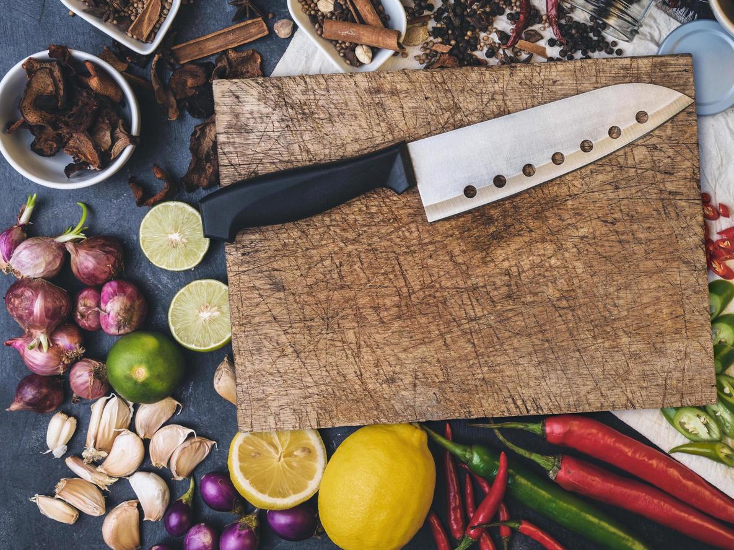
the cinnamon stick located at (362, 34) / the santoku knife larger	santoku knife
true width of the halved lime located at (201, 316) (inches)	2
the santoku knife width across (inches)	2
